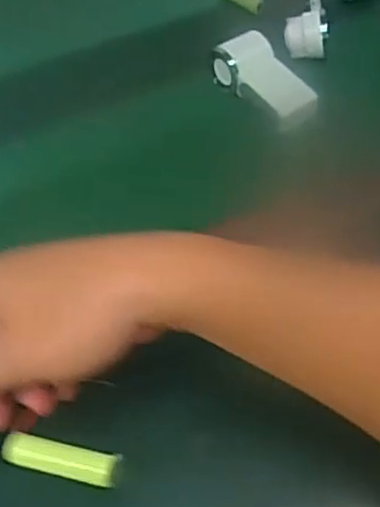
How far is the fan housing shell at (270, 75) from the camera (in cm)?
54.0
